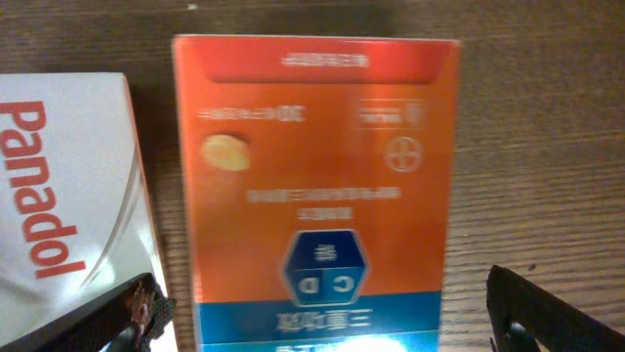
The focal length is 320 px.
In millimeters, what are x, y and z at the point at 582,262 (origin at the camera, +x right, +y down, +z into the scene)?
(113, 36, 130)

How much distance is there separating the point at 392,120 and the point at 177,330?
0.11 metres

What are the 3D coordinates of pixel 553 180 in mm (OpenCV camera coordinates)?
(96, 2, 124)

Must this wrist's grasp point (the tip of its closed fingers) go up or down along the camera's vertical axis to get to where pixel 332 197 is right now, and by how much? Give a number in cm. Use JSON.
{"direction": "up", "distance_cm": 2.9}

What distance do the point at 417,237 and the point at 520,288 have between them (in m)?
0.03

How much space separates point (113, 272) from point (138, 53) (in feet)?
0.23

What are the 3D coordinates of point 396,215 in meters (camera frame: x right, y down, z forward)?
(0.022, 0.010, 0.082)

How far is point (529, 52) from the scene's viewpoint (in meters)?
0.12

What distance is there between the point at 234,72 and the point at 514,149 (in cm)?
10.8

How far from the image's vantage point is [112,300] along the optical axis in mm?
74

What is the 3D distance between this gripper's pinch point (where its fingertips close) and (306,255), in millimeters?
20

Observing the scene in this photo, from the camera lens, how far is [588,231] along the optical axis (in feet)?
0.42

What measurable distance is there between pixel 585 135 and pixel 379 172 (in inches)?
3.95

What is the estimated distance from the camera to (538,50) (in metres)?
0.12

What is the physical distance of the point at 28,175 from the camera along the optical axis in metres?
0.09

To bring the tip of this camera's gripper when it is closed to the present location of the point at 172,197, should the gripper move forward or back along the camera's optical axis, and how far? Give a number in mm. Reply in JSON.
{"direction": "forward", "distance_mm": 19}

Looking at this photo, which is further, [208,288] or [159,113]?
[159,113]

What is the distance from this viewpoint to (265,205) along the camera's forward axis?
0.257 feet

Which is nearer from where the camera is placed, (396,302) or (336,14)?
(396,302)

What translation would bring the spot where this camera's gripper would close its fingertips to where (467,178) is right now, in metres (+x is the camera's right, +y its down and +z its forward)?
(0.061, -0.034, 0.026)

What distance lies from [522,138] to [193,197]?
0.12 m

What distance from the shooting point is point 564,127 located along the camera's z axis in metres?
0.12

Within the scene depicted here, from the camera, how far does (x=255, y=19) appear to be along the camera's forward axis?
0.11 metres

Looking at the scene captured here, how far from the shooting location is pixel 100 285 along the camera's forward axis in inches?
3.69

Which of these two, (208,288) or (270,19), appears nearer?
(208,288)
